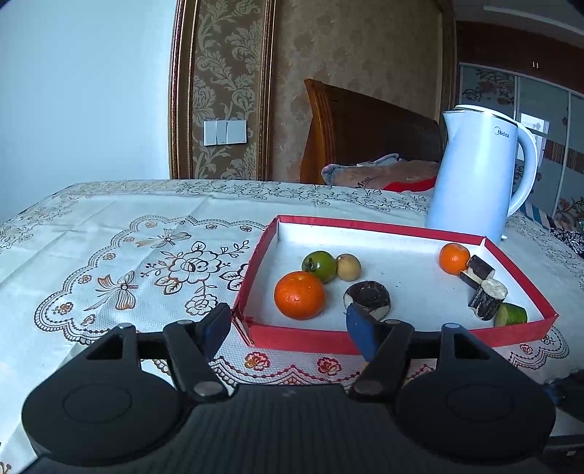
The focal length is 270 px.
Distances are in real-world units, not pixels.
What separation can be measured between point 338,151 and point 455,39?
2.896 metres

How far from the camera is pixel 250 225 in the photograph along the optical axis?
1.345 feet

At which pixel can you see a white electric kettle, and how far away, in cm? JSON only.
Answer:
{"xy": [478, 179], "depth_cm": 34.4}

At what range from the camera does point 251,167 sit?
1.071m

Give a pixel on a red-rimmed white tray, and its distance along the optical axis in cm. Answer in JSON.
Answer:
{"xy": [303, 337], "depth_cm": 18.2}

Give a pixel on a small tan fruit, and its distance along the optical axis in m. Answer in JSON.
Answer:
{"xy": [349, 267], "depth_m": 0.276}

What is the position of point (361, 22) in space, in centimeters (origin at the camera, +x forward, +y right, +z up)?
(119.7, 43.2, 132.2)

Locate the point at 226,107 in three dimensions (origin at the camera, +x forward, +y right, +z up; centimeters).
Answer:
(89.7, -22.9, 49.5)

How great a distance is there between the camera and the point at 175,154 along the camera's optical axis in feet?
2.742

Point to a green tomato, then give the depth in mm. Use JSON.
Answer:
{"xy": [319, 266], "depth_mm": 265}

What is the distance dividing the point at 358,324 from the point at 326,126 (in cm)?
120.1

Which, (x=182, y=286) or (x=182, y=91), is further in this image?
(x=182, y=91)

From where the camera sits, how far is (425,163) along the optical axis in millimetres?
1668

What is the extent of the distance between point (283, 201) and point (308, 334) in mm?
363

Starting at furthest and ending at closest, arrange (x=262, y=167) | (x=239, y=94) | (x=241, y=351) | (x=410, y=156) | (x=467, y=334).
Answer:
1. (x=410, y=156)
2. (x=262, y=167)
3. (x=239, y=94)
4. (x=241, y=351)
5. (x=467, y=334)

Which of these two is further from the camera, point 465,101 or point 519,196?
point 465,101

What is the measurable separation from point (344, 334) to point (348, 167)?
43.86 inches

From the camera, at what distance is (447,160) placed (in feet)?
1.261

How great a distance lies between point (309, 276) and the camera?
230mm

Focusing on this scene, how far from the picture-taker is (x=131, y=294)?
0.781 ft

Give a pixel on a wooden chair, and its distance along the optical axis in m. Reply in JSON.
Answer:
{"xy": [365, 135], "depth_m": 1.382}

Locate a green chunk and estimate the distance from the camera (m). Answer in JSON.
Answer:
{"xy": [511, 314], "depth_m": 0.188}

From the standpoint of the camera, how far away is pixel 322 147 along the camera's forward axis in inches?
46.41
